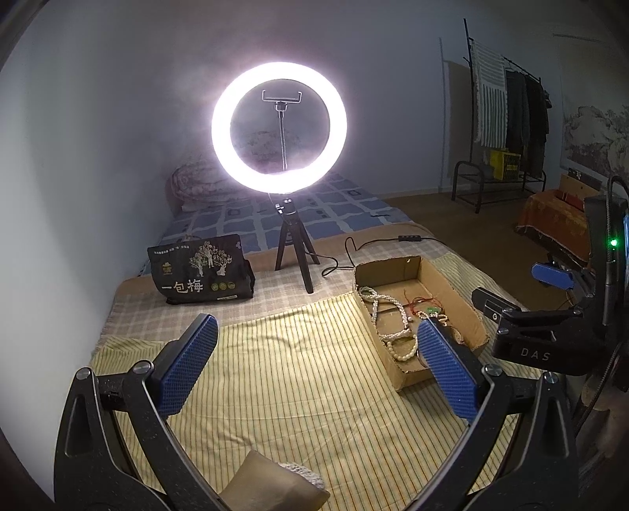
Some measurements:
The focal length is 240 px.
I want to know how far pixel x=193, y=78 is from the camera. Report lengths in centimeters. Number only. 115.3
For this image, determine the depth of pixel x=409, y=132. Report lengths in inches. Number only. 70.9
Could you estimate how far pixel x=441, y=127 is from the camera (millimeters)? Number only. 1824
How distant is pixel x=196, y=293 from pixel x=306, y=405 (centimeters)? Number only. 34.4
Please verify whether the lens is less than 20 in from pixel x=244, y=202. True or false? false
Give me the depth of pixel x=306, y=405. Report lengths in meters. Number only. 0.300
